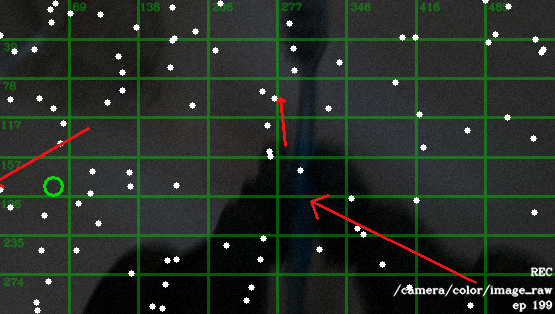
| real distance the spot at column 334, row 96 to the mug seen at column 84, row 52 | 14.8 cm. |
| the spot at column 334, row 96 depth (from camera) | 15.5 cm. |
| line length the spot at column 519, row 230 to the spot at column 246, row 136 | 14.5 cm. |
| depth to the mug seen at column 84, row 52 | 16.7 cm. |
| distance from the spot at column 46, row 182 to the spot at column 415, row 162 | 20.7 cm. |
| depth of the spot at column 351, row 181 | 8.0 cm. |
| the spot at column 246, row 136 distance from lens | 15.6 cm. |
